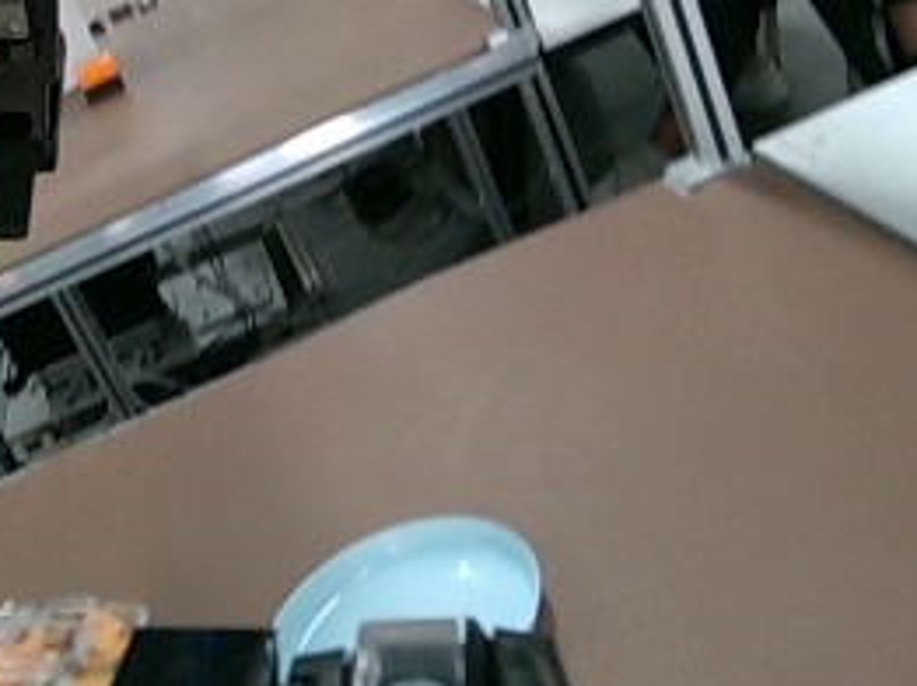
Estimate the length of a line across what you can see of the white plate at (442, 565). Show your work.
Real size ≈ 16.8 cm
Opposite edges: (283, 607), (538, 563)
Size in the image = √((538 - 283)² + (607 - 563)²) = 259 px
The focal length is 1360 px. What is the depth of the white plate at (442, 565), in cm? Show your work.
Depth = focal length × real size / size in the image = 1360 × 16.8 / 259 = 88.2 cm
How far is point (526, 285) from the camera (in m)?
1.23
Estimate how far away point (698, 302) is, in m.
1.08
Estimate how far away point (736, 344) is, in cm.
100.3
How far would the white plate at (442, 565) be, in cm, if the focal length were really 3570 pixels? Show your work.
Depth = focal length × real size / size in the image = 3570 × 16.8 / 259 = 231.6 cm
